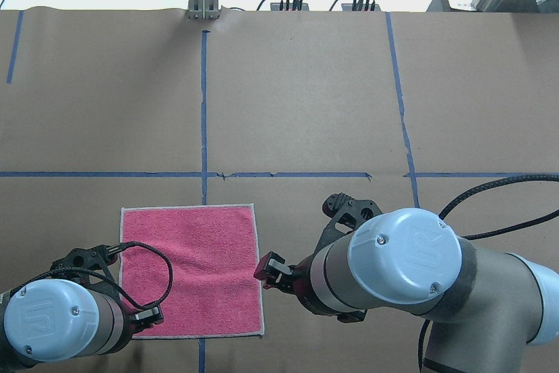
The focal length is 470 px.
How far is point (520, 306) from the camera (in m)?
0.39
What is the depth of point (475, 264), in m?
0.39
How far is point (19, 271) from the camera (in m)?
0.83
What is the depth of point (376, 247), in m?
0.37
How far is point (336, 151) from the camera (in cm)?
92.3
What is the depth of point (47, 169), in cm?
89.6
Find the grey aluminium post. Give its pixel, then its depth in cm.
(203, 3), 98.9 cm
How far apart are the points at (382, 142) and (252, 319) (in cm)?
44.0
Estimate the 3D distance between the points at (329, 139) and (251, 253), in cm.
28.7
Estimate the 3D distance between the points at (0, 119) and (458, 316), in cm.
87.8
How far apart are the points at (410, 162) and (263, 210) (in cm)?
30.6
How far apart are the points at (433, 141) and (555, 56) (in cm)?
35.2
